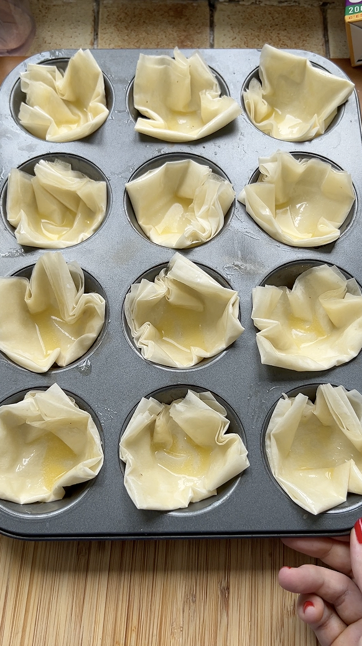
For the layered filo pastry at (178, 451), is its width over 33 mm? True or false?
True.
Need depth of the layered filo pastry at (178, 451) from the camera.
That's 457 mm.
